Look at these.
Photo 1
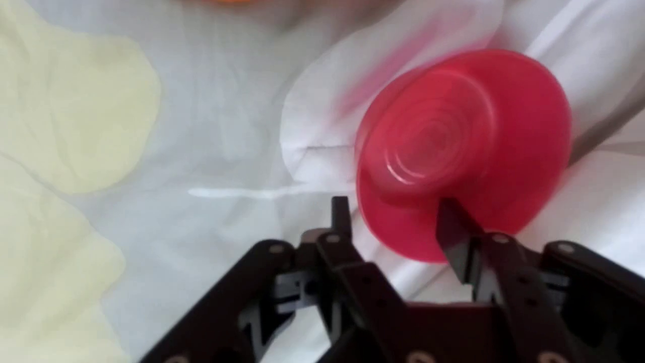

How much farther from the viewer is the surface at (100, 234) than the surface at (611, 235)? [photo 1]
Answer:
47mm
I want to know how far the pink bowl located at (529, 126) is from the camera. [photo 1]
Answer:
201mm
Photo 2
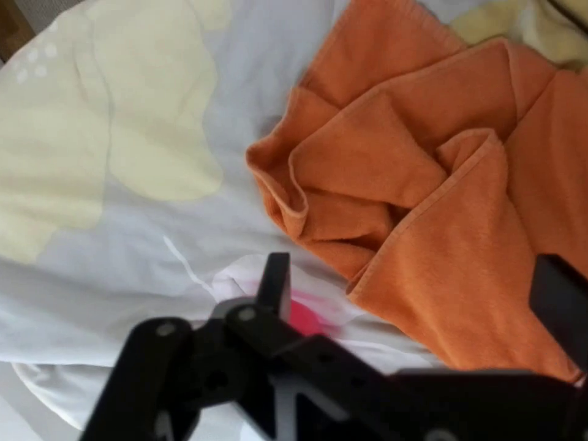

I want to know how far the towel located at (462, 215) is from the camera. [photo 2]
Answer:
374mm
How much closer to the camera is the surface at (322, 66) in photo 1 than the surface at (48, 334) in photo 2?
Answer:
250mm
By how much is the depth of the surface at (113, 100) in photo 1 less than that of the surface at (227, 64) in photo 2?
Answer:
192mm
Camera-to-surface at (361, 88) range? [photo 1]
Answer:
210mm
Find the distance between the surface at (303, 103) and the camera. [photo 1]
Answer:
214mm
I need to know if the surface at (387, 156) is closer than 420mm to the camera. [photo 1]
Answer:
yep
